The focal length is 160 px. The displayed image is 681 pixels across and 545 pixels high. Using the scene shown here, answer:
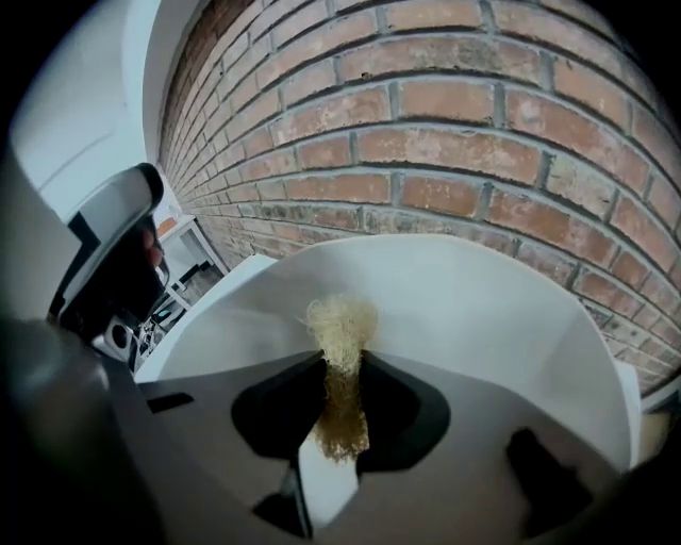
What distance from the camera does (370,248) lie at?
132mm

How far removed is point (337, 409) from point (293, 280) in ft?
0.342

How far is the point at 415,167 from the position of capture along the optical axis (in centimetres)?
17.9

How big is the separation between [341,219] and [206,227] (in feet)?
4.227

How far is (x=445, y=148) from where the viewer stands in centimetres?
14.4

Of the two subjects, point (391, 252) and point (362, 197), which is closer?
point (391, 252)

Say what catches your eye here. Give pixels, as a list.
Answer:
- scrubber (341, 325)

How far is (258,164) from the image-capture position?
1.053 feet

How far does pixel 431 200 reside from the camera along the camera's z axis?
0.194 meters

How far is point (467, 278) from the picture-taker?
113 millimetres

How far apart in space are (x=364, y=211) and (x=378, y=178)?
0.062m

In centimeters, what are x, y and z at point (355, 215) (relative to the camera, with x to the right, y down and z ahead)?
(2.4, -10.3, 27.9)

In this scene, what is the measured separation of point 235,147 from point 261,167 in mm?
121

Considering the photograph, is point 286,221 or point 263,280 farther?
point 286,221

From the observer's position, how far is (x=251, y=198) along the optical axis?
0.426m

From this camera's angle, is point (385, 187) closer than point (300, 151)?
Yes

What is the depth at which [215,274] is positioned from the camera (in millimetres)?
1891

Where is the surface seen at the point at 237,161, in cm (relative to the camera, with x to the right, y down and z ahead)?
(-29.4, -31.2, 35.0)
